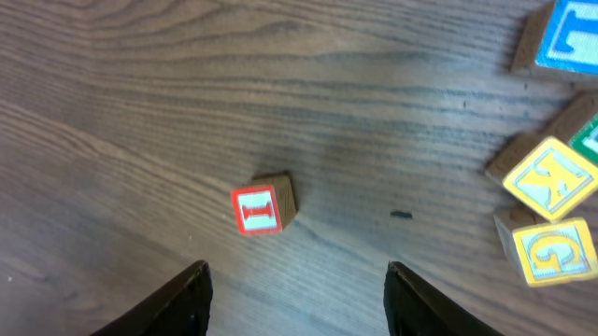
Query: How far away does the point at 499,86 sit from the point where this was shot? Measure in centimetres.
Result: around 16.2 cm
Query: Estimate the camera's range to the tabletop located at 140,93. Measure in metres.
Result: around 0.232 m
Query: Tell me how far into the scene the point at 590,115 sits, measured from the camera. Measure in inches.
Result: around 5.3 in
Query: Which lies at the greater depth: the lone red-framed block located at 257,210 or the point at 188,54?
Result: the point at 188,54
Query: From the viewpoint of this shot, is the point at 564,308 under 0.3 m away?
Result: yes
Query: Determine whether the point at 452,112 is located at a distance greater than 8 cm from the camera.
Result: yes
